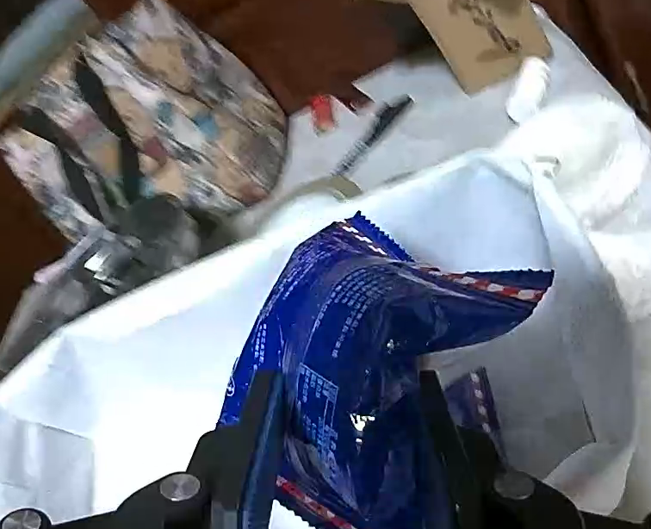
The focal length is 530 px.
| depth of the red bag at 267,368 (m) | not in this picture |
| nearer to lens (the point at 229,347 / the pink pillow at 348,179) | not in view |
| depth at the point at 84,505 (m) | 0.311 |
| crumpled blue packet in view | yes |
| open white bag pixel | 111,412 |
